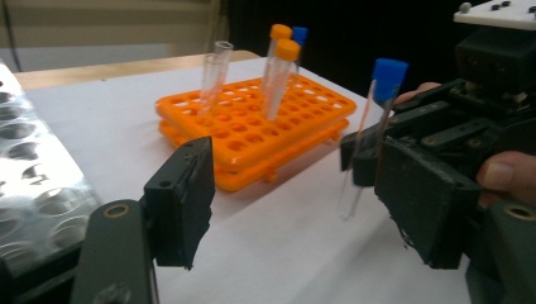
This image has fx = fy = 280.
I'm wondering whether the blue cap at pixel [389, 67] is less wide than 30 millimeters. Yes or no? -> Yes.
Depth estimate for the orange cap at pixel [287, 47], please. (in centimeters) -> 23.9 centimeters.
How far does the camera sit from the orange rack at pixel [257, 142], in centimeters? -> 26.2 centimeters.
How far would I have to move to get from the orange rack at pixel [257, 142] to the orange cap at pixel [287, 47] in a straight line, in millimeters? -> 89 millimeters.
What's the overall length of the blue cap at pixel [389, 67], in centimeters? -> 2.4 centimeters.
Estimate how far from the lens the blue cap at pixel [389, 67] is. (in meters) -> 0.146 meters.
